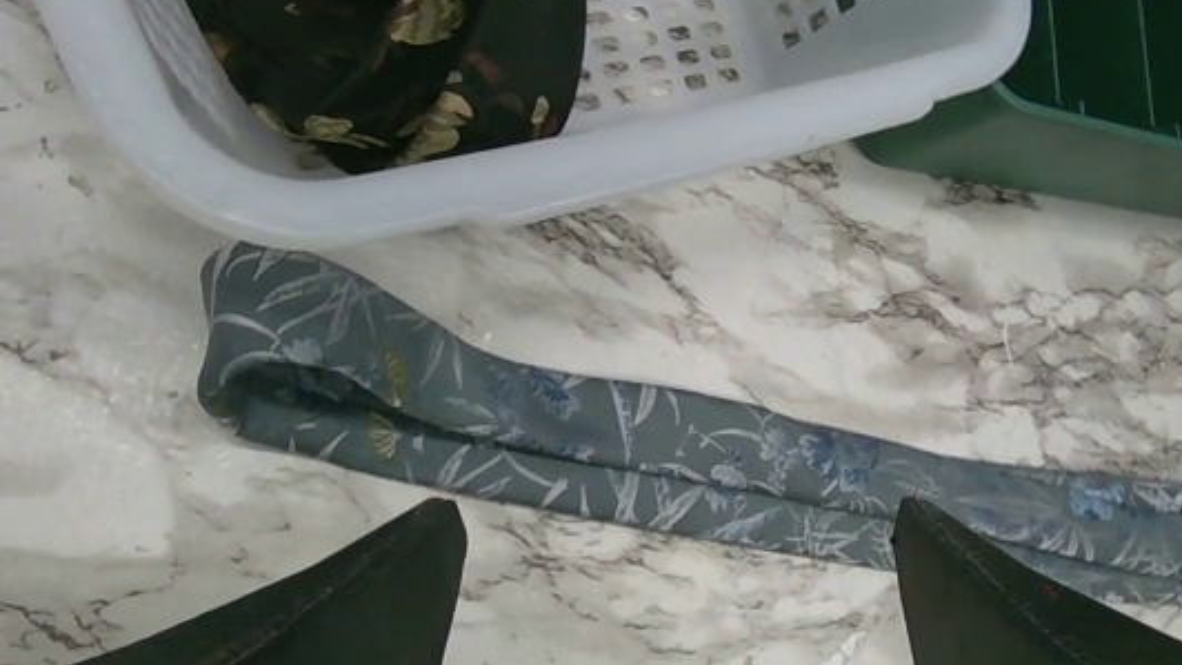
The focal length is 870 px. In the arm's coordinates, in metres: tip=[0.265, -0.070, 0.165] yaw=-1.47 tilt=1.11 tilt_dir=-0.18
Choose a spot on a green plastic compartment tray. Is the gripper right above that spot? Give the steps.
Green plastic compartment tray: pixel (1143, 98)
Going straight down, the gripper lands at: (469, 534)
Gap right in the image: about 0.260 m
Gap up in the image: about 0.184 m
Image right, in the arm's axes = (cos(yaw), sin(yaw)) = (cos(-1.47), sin(-1.47)) = (0.101, -0.995)
Image up, in the arm's axes = (-sin(yaw), cos(yaw)) = (0.995, 0.101)
Move = gap right * image right + gap up * image up = 0.260 * (0.101, -0.995) + 0.184 * (0.995, 0.101) = (0.209, -0.240) m
New position = tip + move = (0.265, -0.070) + (0.209, -0.240) = (0.474, -0.310) m
Distance to move = sqrt(0.209^2 + (-0.240)^2) = 0.318 m
Lined up (within 0.02 m)? 0.318 >= 0.02, so no
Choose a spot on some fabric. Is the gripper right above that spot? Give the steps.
Fabric: pixel (392, 10)
Going straight down, the gripper lands at: (469, 534)
Gap right in the image: about -0.042 m
Gap up in the image: about 0.128 m
Image right, in the arm's axes = (cos(yaw), sin(yaw)) = (cos(-1.47), sin(-1.47)) = (0.101, -0.995)
Image up, in the arm's axes = (-sin(yaw), cos(yaw)) = (0.995, 0.101)
Move = gap right * image right + gap up * image up = -0.042 * (0.101, -0.995) + 0.128 * (0.995, 0.101) = (0.123, 0.055) m
New position = tip + move = (0.265, -0.070) + (0.123, 0.055) = (0.388, -0.015) m
Distance to move = sqrt(0.123^2 + 0.055^2) = 0.135 m
Lined up (within 0.02 m)? 0.135 >= 0.02, so no
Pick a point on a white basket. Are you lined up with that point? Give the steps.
White basket: pixel (783, 10)
Going straight down, the gripper lands at: (469, 534)
Gap right in the image: about 0.106 m
Gap up in the image: about 0.202 m
Image right, in the arm's axes = (cos(yaw), sin(yaw)) = (cos(-1.47), sin(-1.47)) = (0.101, -0.995)
Image up, in the arm's axes = (-sin(yaw), cos(yaw)) = (0.995, 0.101)
Move = gap right * image right + gap up * image up = 0.106 * (0.101, -0.995) + 0.202 * (0.995, 0.101) = (0.212, -0.085) m
New position = tip + move = (0.265, -0.070) + (0.212, -0.085) = (0.477, -0.155) m
Distance to move = sqrt(0.212^2 + (-0.085)^2) = 0.228 m
Lined up (within 0.02 m)? 0.228 >= 0.02, so no
